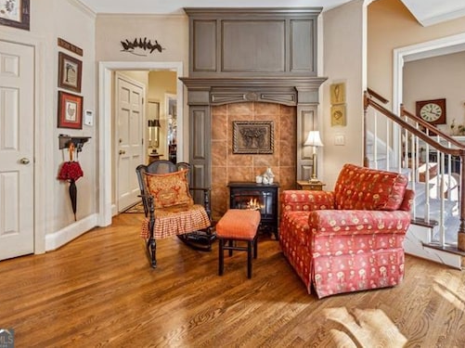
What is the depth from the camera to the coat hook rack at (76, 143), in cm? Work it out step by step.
Edge pixels: (58, 135), (90, 138)
Actual size across the line of sight ≈ 37.3 cm
Size in the image = √((90 - 58)² + (138 - 135)²) = 32 px
Focal length ≈ 270 px
Depth = focal length · actual size / size in the image = 270 · 37.3 / 32 = 314.7 cm
